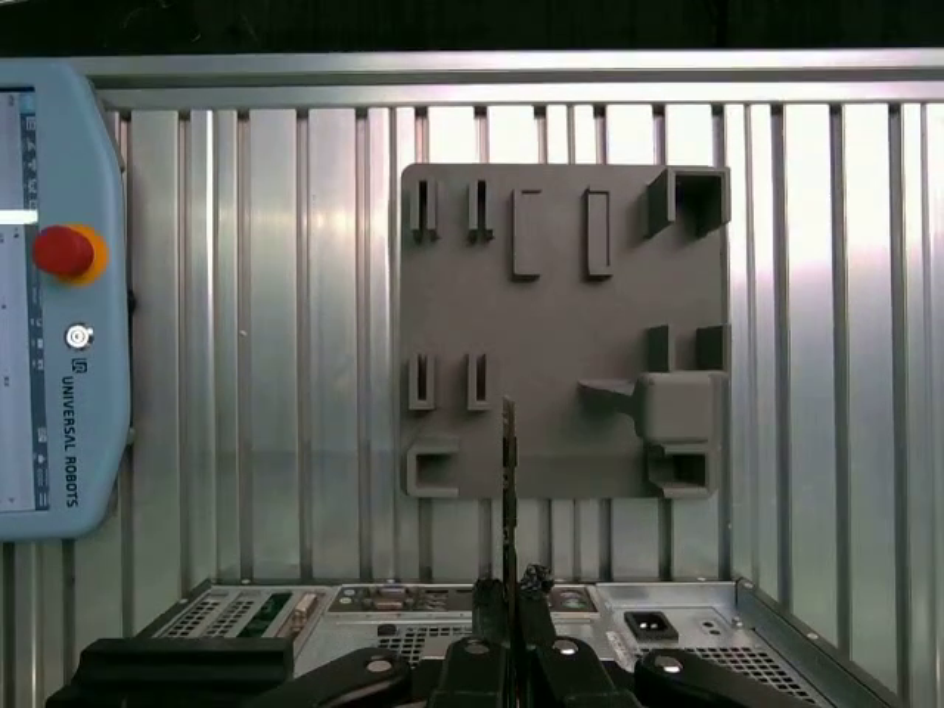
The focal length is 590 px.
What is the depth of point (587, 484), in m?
0.381
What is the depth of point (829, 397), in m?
0.383
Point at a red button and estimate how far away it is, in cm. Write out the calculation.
Position in the image: (64, 254)
Endpoints: (63, 226), (63, 276)
Apparent size = 276 - 226 = 50 px
Actual size ~ 2.9 cm
Depth = focal length * actual size / apparent size = 590 * 2.9 / 50 = 34.2 cm
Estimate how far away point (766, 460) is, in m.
0.383
